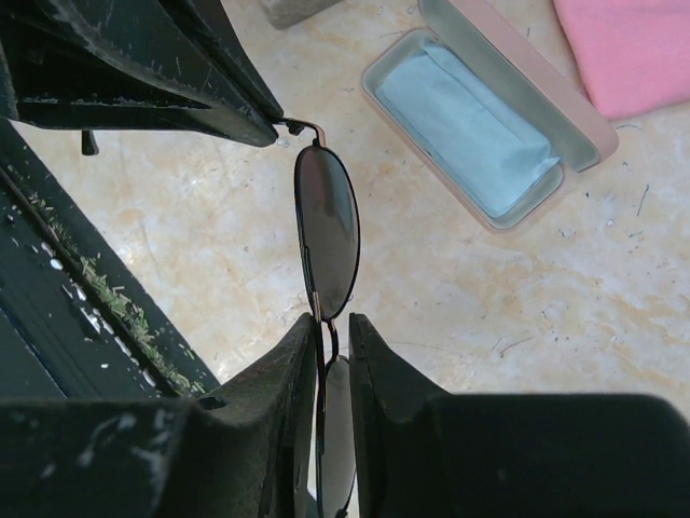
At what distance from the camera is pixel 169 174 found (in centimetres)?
34.6

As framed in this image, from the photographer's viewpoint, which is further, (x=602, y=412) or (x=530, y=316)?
(x=530, y=316)

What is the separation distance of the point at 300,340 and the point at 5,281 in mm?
364

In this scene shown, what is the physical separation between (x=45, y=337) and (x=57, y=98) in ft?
1.014

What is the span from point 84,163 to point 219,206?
0.127m

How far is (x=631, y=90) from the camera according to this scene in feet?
0.963

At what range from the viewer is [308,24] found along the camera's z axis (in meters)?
0.340

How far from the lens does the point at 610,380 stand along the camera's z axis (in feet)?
0.990

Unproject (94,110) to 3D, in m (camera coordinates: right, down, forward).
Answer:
(-0.077, -0.047, 0.128)

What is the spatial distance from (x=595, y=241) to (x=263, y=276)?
251mm

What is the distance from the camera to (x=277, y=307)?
331 mm

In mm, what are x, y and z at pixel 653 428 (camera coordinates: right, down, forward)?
(24, 13, 33)

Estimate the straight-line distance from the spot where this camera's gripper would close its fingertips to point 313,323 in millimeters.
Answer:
17

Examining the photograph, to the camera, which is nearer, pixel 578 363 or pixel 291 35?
pixel 578 363

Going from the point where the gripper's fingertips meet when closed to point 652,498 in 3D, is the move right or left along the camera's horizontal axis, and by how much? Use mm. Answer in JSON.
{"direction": "right", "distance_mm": 26}

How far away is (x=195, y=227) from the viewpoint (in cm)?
34.1

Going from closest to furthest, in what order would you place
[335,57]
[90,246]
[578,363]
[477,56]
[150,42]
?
[150,42] < [477,56] < [578,363] < [335,57] < [90,246]

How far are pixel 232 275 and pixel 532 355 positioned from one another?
0.773 ft

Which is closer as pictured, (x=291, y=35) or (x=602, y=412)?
(x=602, y=412)

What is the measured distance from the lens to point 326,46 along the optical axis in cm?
33.7

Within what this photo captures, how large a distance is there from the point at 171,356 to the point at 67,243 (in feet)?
0.455

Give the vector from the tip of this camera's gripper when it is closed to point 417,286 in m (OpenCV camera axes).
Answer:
(0.059, -0.002, 0.171)

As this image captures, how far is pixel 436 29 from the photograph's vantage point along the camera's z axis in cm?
30.3

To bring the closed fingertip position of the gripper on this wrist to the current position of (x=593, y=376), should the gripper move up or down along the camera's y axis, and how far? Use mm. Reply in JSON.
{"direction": "down", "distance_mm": 62}

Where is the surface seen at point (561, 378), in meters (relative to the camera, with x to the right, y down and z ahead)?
(0.158, 0.084, 0.305)

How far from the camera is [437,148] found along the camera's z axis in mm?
319

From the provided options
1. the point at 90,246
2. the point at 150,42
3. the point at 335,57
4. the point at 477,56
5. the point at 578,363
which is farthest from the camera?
the point at 90,246
